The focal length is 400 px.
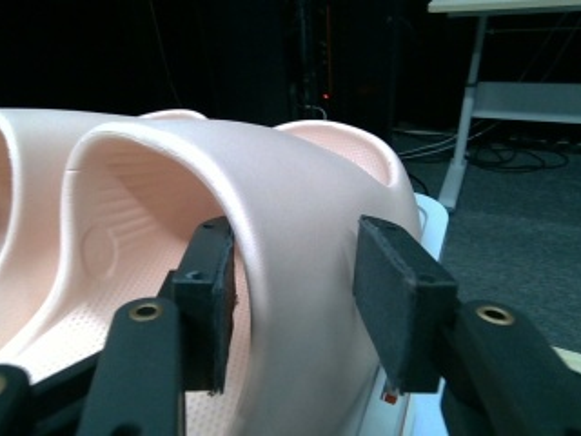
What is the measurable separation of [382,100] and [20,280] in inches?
57.69

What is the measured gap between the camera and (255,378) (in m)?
0.08

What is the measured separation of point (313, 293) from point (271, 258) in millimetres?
16

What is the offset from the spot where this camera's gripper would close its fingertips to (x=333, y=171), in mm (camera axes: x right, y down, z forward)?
(14, -22, 17)

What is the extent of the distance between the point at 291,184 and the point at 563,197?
72.78 inches

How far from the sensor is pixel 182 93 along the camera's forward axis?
1372 mm

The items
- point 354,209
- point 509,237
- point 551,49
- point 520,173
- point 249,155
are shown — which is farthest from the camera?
point 520,173

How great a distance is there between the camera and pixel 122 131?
0.304ft

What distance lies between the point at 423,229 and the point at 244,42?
1382 millimetres

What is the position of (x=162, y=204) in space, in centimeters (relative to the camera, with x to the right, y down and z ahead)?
(-5.1, -0.5, 15.3)

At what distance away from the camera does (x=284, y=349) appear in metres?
0.08

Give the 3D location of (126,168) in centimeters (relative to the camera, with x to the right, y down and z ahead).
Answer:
(-5.4, -1.6, 12.5)

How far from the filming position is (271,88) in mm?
1471

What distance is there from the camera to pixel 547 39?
5.251 ft

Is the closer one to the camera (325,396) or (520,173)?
(325,396)

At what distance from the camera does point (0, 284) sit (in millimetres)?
130

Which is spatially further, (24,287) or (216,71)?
(216,71)

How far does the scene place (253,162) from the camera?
0.10 meters

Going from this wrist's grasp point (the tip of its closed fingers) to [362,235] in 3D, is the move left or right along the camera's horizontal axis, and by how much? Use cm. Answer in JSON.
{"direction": "right", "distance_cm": 1.8}

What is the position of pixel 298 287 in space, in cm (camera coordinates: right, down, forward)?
(0.2, 1.5, 8.7)

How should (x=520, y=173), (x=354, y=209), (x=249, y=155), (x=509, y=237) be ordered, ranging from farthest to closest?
1. (x=520, y=173)
2. (x=509, y=237)
3. (x=354, y=209)
4. (x=249, y=155)

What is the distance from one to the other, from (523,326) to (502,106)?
183.0 cm

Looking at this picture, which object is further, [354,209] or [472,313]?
[354,209]

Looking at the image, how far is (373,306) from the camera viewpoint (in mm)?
90

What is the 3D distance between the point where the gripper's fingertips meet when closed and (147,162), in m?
0.06

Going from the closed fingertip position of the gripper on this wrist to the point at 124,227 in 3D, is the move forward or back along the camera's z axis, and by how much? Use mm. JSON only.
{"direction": "forward", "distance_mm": 23}

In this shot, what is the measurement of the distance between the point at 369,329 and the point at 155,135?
0.219ft
